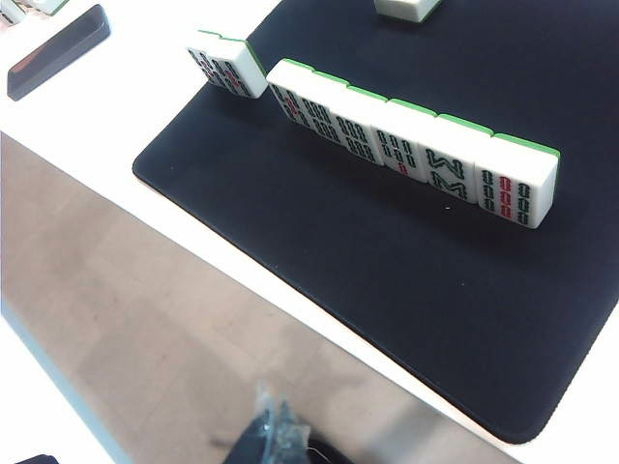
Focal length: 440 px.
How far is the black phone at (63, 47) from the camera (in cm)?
55.9
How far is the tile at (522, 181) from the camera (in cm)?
21.2
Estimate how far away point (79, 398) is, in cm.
116.7
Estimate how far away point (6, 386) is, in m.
1.144
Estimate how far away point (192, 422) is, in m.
1.016
